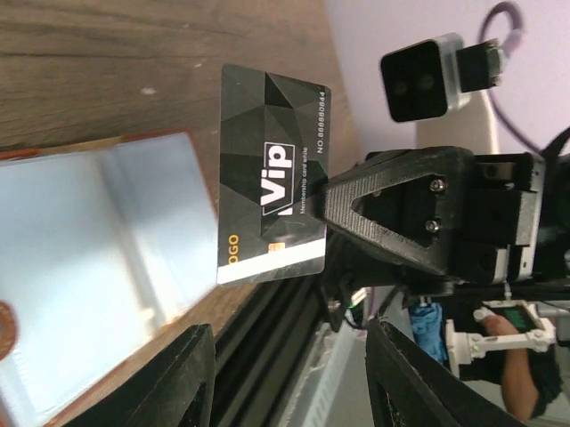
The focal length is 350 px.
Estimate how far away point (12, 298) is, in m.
0.122
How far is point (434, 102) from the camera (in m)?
0.195
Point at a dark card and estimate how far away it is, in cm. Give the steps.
Location: (276, 116)
Endpoints: (269, 279), (276, 76)
Size in the image = √((276 − 269)² + (279 − 76)²) = 203 px
Actual size ≈ 8.1 cm
Depth = focal length × actual size / size in the image = 350 × 8.1 / 203 = 14.0 cm
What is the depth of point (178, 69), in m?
0.235
